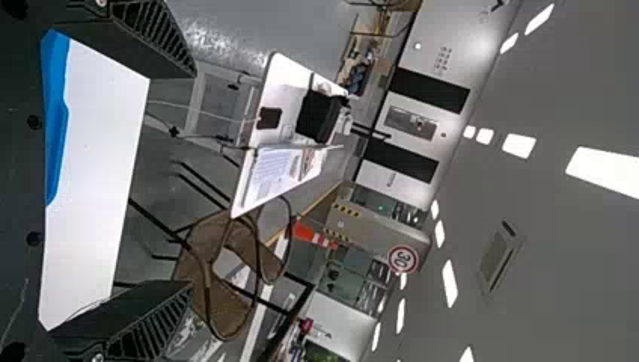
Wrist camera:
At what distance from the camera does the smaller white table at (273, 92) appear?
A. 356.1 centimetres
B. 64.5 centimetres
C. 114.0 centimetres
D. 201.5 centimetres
C
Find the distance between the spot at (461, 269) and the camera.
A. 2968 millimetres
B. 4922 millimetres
B
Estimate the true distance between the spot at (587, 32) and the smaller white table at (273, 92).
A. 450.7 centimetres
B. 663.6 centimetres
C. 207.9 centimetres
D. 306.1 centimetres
A
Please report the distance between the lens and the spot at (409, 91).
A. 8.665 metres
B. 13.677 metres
A
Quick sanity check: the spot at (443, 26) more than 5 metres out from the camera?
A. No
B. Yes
B
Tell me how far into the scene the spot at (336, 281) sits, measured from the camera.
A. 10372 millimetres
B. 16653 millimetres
A
